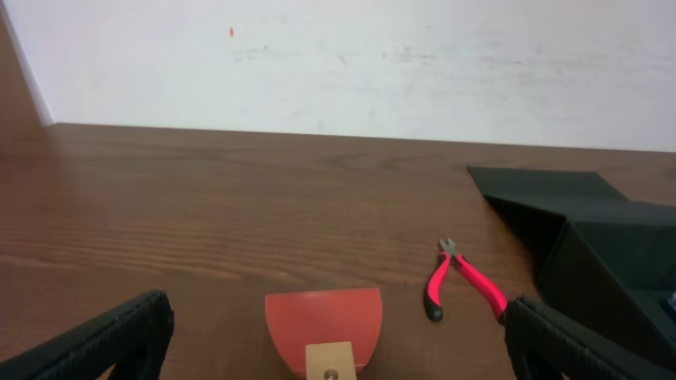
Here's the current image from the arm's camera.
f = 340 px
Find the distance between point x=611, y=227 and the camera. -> 27.7 cm
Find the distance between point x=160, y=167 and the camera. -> 50.3 cm
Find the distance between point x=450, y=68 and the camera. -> 53.7 cm
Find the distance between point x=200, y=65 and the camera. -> 56.4 cm
